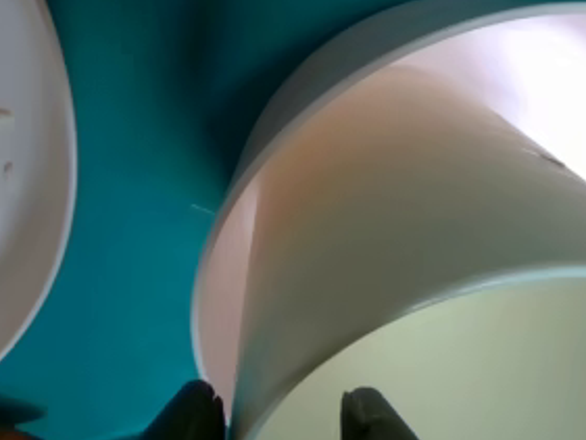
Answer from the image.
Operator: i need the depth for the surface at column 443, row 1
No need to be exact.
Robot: 14 centimeters
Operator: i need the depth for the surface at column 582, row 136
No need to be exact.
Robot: 16 centimeters
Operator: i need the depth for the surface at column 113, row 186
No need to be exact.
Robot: 16 centimeters
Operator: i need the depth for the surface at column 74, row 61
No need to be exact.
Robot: 14 centimeters
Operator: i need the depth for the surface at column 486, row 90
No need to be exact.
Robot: 15 centimeters
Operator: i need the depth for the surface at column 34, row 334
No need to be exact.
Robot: 18 centimeters
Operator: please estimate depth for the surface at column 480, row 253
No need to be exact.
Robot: 8 centimeters
